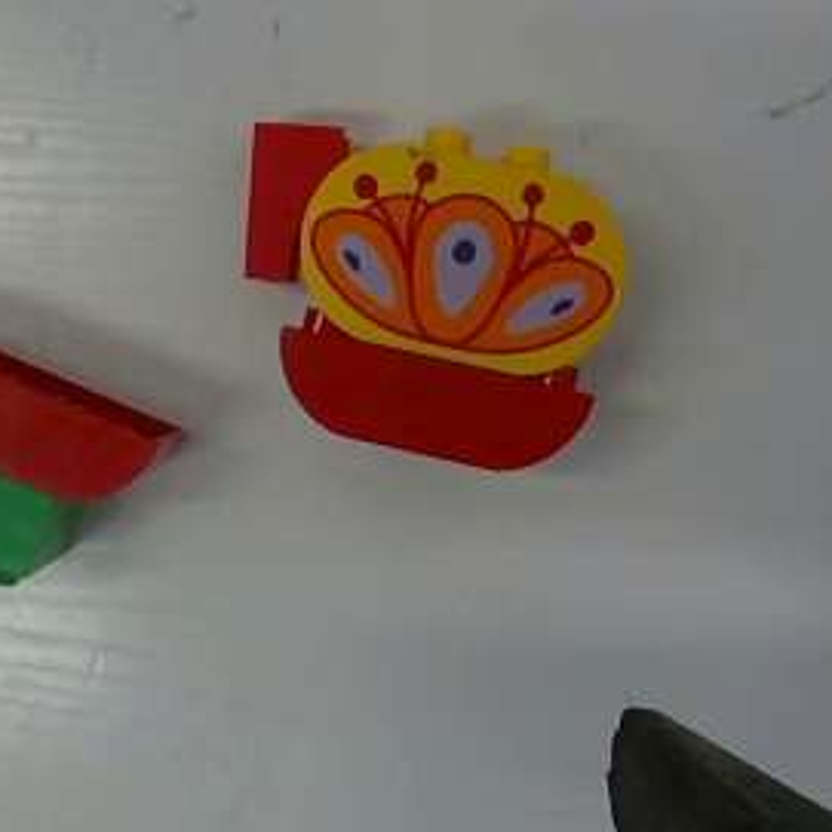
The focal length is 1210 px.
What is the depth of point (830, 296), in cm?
25.8
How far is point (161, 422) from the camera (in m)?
0.27
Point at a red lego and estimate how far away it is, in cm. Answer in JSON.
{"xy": [296, 158], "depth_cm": 24.7}
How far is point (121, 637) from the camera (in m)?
0.29
